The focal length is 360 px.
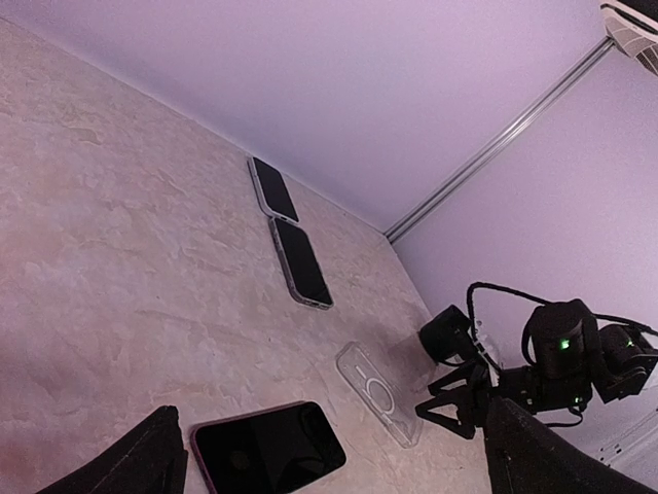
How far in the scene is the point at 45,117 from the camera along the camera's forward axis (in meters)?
0.292

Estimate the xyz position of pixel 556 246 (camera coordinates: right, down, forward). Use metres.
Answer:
(0.539, -0.003, 0.750)

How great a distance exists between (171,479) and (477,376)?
369 mm

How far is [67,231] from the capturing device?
248mm

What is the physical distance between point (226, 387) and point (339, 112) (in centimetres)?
58.5

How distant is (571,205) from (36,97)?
3.387ft

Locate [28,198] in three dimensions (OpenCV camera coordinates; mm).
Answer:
(-253, -42, 229)

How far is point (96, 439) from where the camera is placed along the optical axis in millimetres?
168

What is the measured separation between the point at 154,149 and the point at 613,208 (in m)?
0.932

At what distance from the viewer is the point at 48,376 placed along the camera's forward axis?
169 millimetres

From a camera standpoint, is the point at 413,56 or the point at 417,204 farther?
the point at 417,204

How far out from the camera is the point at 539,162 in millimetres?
836

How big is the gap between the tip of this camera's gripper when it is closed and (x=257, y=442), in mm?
200

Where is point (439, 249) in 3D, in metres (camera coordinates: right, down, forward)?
(0.298, 0.005, 0.961)

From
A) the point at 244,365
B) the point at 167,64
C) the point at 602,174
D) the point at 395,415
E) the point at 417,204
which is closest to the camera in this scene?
the point at 244,365

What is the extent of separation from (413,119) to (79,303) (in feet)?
2.461

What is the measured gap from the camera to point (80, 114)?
1.121 feet

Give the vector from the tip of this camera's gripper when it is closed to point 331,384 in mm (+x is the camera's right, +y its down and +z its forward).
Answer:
(0, 102, 293)

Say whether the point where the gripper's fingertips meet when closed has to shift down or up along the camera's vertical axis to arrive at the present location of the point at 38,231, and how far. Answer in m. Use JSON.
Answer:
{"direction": "up", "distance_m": 0.064}

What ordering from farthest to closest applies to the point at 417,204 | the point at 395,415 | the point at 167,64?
the point at 417,204 > the point at 167,64 > the point at 395,415

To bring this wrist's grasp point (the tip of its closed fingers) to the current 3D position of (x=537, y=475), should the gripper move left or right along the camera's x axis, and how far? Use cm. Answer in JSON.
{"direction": "right", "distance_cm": 4.7}

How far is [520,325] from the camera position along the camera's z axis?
2.469 ft

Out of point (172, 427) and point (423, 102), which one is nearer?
point (172, 427)

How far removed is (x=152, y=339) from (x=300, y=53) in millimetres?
534

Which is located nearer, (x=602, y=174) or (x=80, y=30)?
(x=80, y=30)

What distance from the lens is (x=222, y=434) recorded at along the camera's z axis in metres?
0.237

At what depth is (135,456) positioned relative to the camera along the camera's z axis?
0.066m
